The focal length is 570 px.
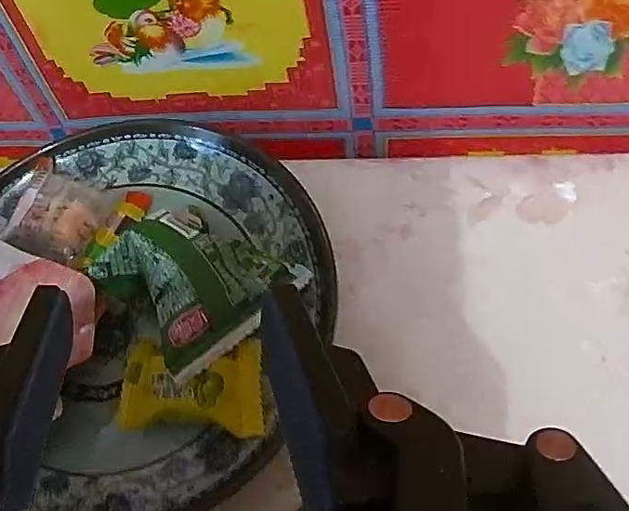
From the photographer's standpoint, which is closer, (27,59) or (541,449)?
(541,449)

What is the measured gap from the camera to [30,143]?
0.870 feet

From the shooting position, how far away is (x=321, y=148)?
25.1cm

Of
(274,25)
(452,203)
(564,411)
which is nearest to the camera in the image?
(564,411)

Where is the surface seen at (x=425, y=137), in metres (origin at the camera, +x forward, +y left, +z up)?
(0.240, -0.049, 0.049)

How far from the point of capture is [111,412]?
0.185m

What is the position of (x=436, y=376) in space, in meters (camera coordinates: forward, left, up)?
(0.186, -0.042, -0.041)

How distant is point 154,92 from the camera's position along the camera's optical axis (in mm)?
228

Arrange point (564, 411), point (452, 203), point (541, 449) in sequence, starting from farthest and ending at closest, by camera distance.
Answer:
1. point (452, 203)
2. point (564, 411)
3. point (541, 449)

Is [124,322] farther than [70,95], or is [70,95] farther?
[70,95]

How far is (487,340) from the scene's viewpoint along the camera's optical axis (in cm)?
18.9

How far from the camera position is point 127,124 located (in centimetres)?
23.6

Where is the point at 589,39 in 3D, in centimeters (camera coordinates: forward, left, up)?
(18.8, -10.9, 7.3)

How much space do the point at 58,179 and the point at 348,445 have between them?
17.7cm

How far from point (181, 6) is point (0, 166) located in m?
0.160

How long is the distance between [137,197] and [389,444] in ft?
0.594

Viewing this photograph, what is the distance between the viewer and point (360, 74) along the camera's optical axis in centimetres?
21.3

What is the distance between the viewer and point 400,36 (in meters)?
0.196

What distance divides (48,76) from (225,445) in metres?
0.172

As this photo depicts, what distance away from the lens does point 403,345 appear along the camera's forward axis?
0.632 ft

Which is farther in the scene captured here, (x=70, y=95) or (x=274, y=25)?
(x=70, y=95)

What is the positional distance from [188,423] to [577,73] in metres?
0.192

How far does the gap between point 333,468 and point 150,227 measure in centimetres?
12.3
